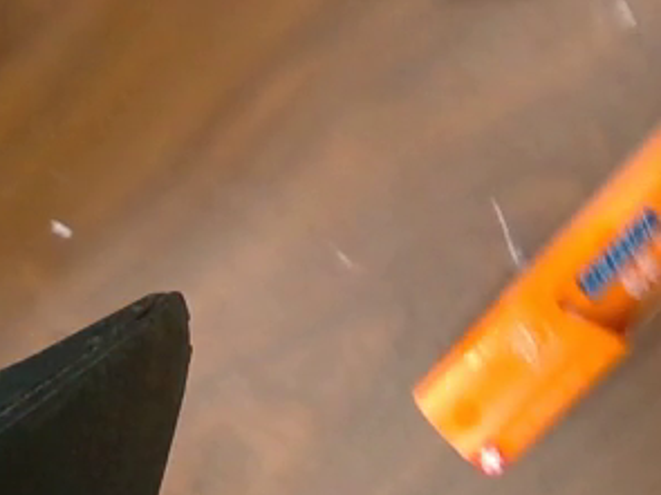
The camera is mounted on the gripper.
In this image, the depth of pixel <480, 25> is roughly 11 inches.
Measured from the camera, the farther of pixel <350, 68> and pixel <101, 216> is pixel <101, 216>.
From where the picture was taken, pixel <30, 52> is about 14 inches away.
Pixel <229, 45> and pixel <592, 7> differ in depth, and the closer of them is pixel <592, 7>.
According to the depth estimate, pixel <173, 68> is 13 inches from the camera.
